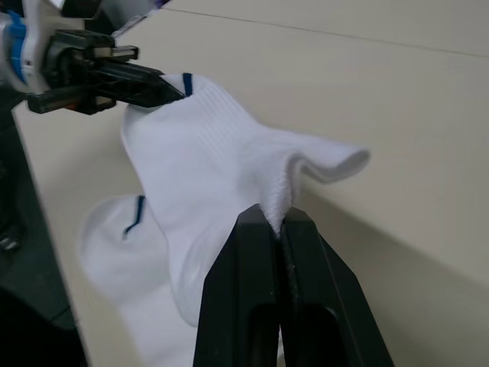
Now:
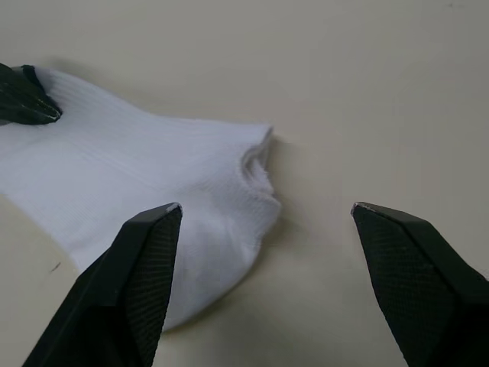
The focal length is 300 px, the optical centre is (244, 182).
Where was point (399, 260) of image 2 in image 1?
on the gripper
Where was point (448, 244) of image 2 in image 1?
on the gripper
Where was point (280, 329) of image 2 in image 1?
out of view
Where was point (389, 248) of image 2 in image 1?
on the gripper
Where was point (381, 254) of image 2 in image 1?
on the gripper
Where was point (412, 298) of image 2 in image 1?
on the gripper
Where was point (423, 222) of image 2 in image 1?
on the gripper
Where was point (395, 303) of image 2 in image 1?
on the gripper
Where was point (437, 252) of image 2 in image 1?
on the gripper
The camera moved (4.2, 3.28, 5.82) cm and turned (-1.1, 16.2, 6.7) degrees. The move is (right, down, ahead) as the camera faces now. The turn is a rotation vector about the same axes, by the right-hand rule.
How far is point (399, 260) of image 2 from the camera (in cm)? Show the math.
In image 1: it moves with the camera, so can't triangulate
Estimated depth ≈ 7.4 cm
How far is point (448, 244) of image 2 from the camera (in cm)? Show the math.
In image 1: it moves with the camera, so can't triangulate
Estimated depth ≈ 6.8 cm
